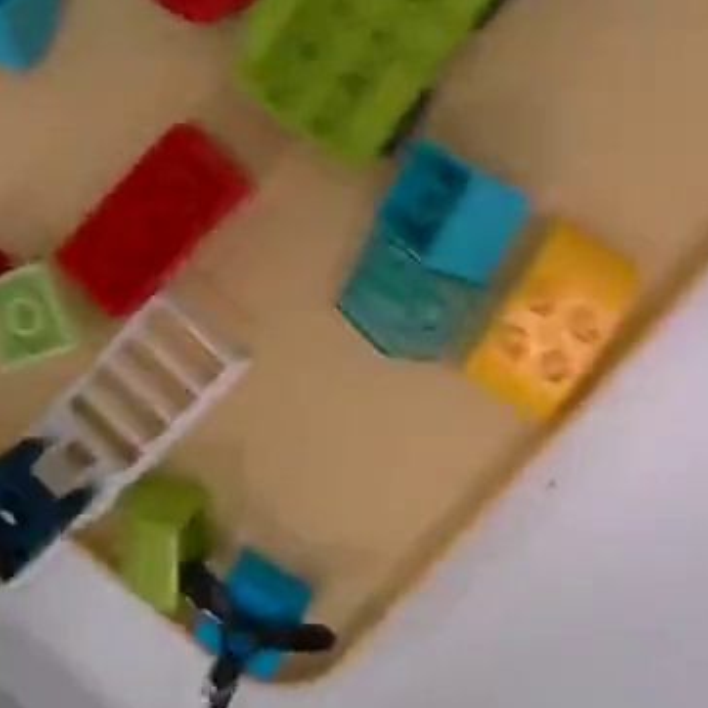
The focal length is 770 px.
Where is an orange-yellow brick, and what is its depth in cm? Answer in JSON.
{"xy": [552, 321], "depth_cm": 24.0}
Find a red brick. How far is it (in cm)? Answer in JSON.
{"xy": [151, 218], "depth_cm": 25.8}
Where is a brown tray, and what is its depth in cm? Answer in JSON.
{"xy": [321, 444], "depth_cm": 28.5}
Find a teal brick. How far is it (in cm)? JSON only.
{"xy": [437, 237], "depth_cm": 23.0}
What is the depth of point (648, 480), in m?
0.267
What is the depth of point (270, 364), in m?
0.283
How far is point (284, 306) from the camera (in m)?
0.278
